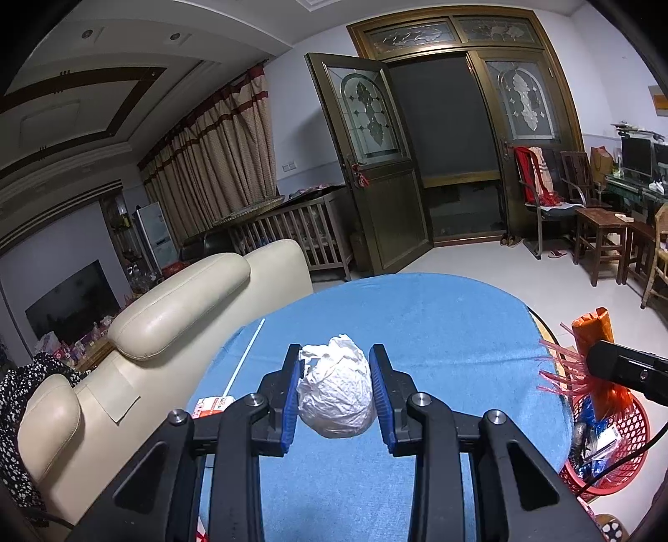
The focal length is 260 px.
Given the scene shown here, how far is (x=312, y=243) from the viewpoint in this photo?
245.1 cm

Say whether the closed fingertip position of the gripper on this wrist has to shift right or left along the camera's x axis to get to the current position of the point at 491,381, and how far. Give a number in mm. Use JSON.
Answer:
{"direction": "right", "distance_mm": 292}

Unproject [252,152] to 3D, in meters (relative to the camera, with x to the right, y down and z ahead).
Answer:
(-1.032, -1.687, 2.835)

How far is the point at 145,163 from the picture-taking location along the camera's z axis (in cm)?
330.8

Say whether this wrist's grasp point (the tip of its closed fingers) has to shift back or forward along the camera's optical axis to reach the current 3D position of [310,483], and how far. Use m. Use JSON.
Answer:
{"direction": "forward", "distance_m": 0.187}

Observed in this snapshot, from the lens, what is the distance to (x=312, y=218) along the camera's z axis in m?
2.314

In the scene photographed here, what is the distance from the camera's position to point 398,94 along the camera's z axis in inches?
83.12

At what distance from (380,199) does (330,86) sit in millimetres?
1081

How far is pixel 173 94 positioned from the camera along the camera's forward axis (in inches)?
82.83

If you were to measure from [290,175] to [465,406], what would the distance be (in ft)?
9.986

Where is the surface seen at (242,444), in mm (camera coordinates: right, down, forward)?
(-30, 53, 70)

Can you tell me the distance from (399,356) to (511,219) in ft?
8.415

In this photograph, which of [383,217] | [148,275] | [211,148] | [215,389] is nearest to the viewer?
[215,389]

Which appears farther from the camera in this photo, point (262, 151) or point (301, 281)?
point (262, 151)

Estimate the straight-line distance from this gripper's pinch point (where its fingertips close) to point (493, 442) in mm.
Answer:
89

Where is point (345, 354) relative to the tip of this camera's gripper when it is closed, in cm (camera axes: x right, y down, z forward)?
(0.6, 0.0, -0.6)

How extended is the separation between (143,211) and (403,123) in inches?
161.93

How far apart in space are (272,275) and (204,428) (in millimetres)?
965

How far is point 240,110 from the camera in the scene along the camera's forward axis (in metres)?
2.499

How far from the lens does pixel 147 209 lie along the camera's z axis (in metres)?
3.401

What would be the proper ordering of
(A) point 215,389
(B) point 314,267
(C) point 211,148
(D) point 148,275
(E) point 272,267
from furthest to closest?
(D) point 148,275, (C) point 211,148, (B) point 314,267, (E) point 272,267, (A) point 215,389

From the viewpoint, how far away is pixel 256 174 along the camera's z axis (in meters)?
2.984

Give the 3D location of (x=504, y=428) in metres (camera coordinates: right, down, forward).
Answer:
(0.061, 0.051, 0.066)

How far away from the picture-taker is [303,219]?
2.344 meters

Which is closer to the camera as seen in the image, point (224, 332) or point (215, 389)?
point (215, 389)

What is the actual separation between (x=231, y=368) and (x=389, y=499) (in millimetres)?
546

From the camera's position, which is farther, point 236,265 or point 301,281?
point 301,281
